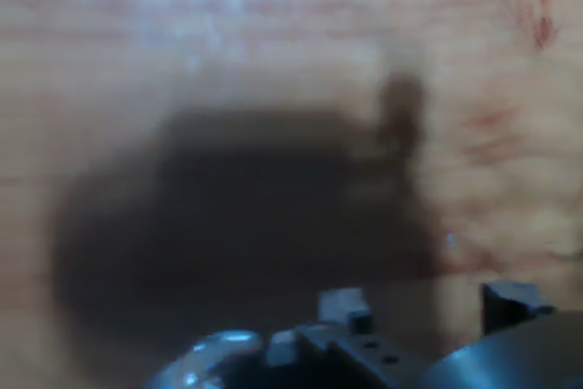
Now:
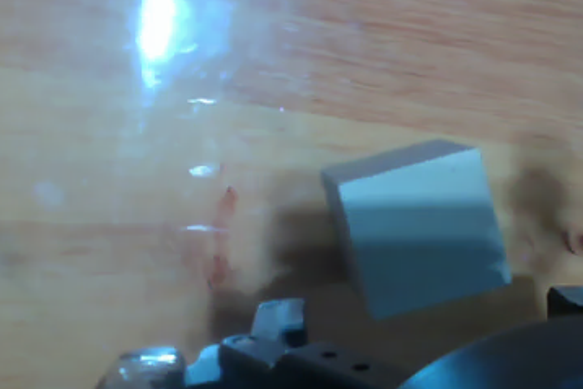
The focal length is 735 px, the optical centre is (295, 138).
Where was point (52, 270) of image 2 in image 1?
[414, 39]
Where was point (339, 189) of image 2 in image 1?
out of view
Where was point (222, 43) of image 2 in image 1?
out of view
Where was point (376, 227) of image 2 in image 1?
out of view
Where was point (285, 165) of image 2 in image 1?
out of view
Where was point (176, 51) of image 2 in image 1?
out of view
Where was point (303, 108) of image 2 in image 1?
out of view
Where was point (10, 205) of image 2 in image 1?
out of view
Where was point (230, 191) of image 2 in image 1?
out of view
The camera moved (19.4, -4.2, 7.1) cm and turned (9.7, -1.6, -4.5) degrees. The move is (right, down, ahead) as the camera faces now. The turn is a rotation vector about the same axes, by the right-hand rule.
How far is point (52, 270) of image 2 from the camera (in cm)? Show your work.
Match in image 1: (414, 39)
Lens distortion: small
With the camera's turn undone = (414, 39) rotated by (-9.7, 1.6, 4.5) degrees = (437, 174)
Shift in x = 437 - 52 = 385 px
Pixels from centre = 437 - 295 = 142 px
Depth = (focal length · move right - pixels from centre · move ahead) / shift = (735 · 19.4 - 142 · 7.1) / 385 = (14259 - 1008.2) / 385 = 13250.8 / 385 = 34.4 cm
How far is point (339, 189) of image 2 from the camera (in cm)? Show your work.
Match in image 1: out of view, so can't triangulate
Estimated depth ≈ 29.8 cm
